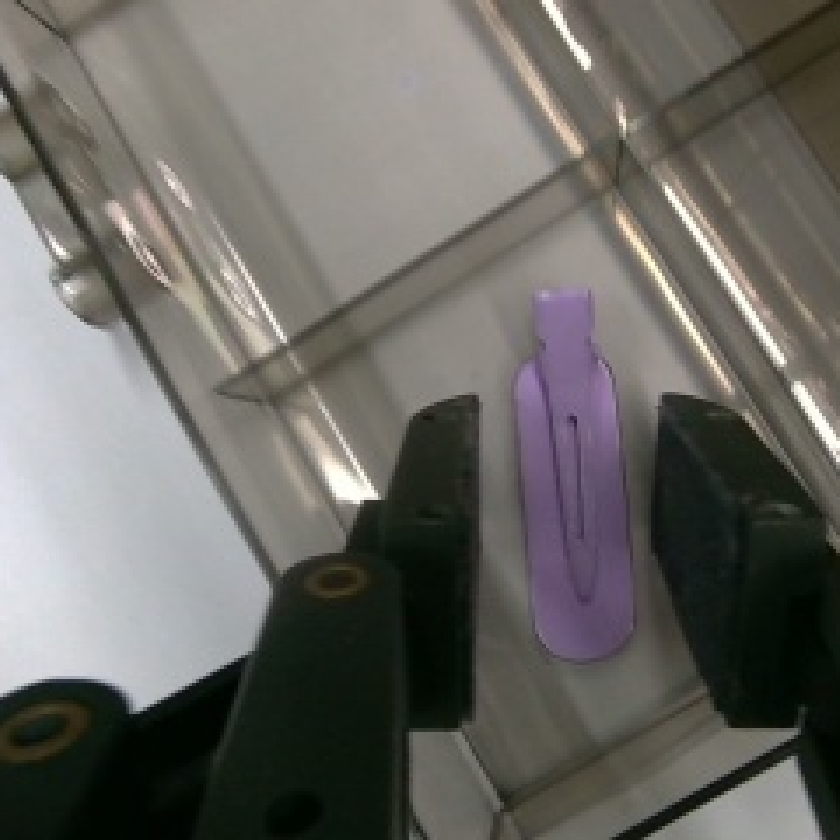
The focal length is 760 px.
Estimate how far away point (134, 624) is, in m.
0.119
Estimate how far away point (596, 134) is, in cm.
11.7
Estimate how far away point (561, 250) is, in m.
0.117
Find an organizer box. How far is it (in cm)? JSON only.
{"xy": [295, 246], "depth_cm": 11.9}
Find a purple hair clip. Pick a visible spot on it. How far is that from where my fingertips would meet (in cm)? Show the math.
Where the fingertips would meet: at (569, 477), depth ~ 11.2 cm
Purple hair clip: at (575, 502), depth ~ 9.4 cm
Forward = object depth - fingertip depth = 9.4 - 11.2 = -1.8 cm
Right of the fingertips ~ -0.1 cm
Down from the fingertips ~ 0.2 cm
Total distance = sqrt(forward**2 + right**2 + down**2) = sqrt((-1.8)**2 + (-0.1)**2 + 0.2**2) = 1.8 cm
